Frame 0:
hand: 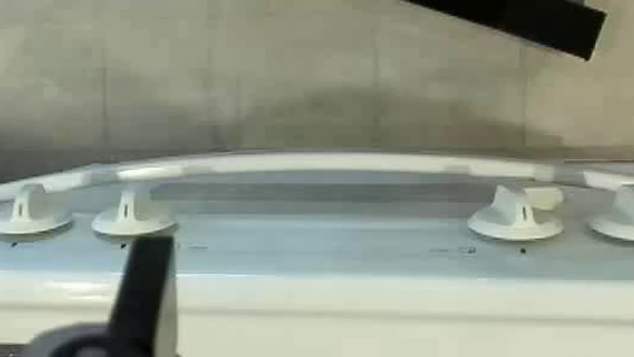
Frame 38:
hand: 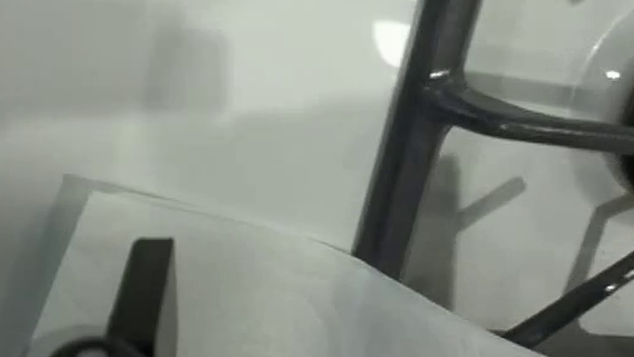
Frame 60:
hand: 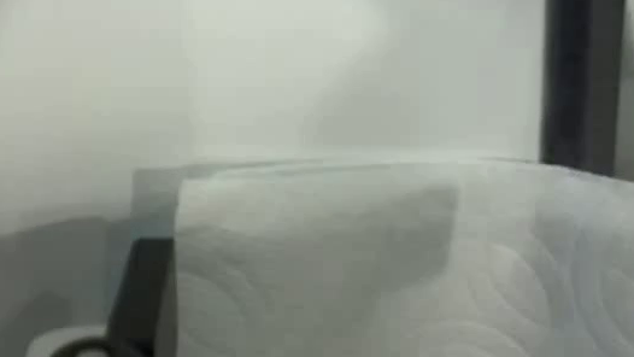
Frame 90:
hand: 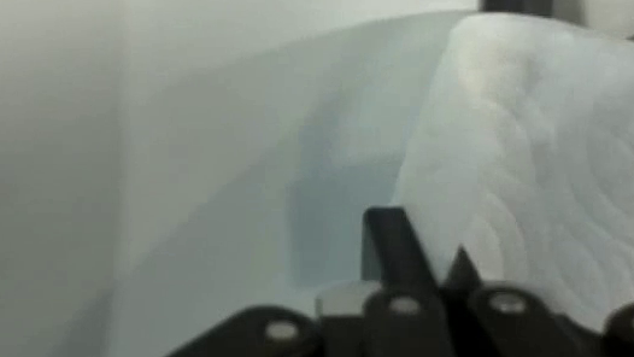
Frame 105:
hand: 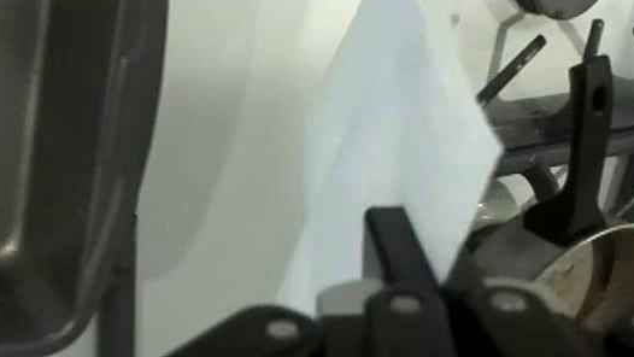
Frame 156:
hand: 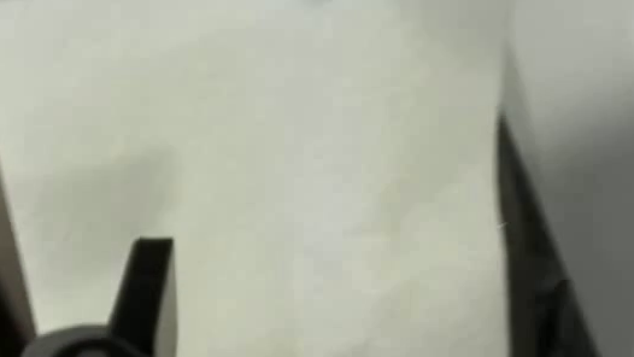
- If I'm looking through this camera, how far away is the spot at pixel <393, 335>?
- 35 centimeters
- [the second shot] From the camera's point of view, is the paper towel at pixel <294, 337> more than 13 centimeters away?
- yes
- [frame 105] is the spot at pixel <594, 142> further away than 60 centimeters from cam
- no
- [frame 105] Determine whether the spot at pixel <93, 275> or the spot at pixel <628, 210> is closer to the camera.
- the spot at pixel <93, 275>
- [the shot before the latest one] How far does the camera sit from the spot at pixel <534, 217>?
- 53 centimeters
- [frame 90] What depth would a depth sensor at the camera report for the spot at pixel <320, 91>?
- 19 centimeters
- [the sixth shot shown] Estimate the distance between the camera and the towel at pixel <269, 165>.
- 32 centimeters
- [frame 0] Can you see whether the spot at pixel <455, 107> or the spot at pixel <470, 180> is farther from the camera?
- the spot at pixel <455, 107>
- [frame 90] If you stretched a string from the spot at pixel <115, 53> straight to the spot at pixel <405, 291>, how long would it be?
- 7 centimeters
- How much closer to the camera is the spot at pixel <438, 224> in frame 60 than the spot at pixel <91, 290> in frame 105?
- 17 centimeters
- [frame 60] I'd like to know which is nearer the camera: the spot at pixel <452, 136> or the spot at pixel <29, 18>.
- the spot at pixel <29, 18>
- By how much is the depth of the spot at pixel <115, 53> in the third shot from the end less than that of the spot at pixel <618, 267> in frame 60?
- 3 centimeters
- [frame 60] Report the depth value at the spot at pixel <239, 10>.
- 17 centimeters
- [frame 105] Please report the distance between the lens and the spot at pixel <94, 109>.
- 33 centimeters
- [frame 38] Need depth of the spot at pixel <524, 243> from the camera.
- 35 centimeters
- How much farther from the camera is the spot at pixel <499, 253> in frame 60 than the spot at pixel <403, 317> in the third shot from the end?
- 7 centimeters
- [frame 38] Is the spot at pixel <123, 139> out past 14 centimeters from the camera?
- yes
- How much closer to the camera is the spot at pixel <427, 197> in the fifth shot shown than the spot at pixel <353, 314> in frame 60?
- 3 centimeters
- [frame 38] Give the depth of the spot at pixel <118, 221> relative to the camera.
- 25 centimeters
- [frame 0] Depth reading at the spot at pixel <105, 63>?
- 148 centimeters
